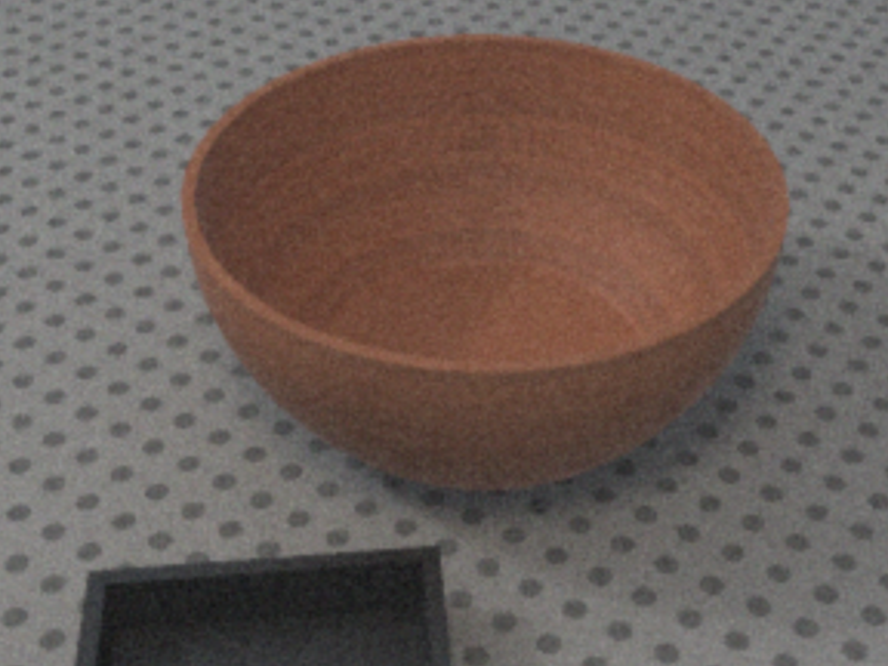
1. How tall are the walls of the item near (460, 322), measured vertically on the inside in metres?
0.056
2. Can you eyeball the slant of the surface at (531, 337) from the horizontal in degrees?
0
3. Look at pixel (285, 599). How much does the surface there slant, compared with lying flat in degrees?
90
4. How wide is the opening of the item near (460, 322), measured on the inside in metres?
0.130
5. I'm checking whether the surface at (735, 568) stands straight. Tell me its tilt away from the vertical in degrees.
90
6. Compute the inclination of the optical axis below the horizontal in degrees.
39
